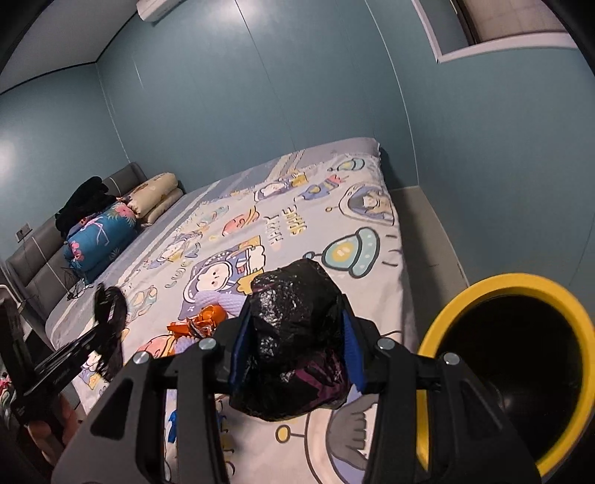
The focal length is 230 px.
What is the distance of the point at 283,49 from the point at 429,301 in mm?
1730

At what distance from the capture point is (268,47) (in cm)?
116.6

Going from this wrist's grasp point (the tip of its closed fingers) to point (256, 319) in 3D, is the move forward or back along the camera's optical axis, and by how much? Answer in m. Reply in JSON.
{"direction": "back", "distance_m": 0.023}

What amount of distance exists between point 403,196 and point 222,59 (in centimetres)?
172.3

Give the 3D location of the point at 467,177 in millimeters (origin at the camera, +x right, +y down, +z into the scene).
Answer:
(614, -231, 631)

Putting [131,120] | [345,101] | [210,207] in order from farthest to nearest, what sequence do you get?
[131,120]
[345,101]
[210,207]

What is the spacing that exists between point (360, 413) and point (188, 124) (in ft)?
7.008

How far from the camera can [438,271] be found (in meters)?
0.881

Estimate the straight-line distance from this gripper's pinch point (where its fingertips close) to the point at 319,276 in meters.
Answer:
0.021

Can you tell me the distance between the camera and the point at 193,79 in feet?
4.528

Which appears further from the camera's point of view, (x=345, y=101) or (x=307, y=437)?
(x=345, y=101)

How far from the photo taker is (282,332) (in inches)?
4.09

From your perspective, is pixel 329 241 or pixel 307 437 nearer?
pixel 307 437

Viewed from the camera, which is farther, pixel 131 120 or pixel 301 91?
pixel 131 120

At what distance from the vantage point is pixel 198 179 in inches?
76.70

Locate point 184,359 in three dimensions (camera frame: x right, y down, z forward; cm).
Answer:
(-4.0, 4.1, 6.6)

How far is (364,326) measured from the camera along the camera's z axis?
9.2 centimetres

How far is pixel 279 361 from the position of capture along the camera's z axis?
0.320ft

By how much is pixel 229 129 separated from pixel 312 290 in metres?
1.836

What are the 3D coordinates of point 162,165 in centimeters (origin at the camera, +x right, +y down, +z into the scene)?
(-135.3, -77.4, 192.5)

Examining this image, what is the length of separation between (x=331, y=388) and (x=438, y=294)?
2.985 ft

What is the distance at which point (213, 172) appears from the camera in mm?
1881

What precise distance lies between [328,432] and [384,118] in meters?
1.656

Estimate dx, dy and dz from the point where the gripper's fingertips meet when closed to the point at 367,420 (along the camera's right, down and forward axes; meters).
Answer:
(0.081, 0.171, 0.067)

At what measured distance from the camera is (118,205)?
130.7cm

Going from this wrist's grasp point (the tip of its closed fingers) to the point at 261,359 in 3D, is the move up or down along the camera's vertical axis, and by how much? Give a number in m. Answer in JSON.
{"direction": "down", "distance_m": 0.018}

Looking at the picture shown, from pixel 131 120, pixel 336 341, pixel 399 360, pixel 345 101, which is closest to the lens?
pixel 399 360
